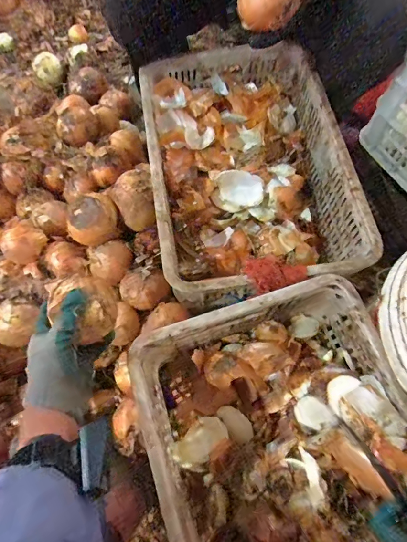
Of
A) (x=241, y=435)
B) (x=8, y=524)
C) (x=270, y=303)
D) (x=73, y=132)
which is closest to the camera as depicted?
(x=8, y=524)

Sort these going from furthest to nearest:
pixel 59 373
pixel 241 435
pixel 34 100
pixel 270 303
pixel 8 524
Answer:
1. pixel 34 100
2. pixel 241 435
3. pixel 270 303
4. pixel 59 373
5. pixel 8 524

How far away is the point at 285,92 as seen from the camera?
86.1cm

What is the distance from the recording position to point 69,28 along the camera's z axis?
1.14 metres

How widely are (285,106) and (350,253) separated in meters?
0.41

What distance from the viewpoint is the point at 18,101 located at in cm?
98.7

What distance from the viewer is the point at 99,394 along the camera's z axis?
737 mm

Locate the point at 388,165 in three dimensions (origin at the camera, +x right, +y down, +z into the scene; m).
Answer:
(0.406, -0.233, 0.796)

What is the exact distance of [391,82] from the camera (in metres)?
0.69

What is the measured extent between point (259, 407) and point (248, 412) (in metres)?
0.02

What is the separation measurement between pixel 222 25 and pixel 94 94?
41.7 centimetres

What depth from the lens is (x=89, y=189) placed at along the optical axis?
2.632 ft

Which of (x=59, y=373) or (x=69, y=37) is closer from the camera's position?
(x=59, y=373)

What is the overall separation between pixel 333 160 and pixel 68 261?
0.55 m

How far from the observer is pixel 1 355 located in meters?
0.73

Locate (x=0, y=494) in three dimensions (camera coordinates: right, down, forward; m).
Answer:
(-0.191, 0.210, 0.340)

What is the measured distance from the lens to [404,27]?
2.015 ft

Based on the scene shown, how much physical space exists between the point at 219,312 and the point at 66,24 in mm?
1152

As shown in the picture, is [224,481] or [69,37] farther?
[69,37]

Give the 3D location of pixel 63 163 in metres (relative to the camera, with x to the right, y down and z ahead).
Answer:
(-0.309, -0.238, 0.799)

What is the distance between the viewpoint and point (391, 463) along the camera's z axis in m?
0.45

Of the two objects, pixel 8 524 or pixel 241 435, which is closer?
pixel 8 524

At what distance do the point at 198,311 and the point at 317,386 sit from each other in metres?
0.24
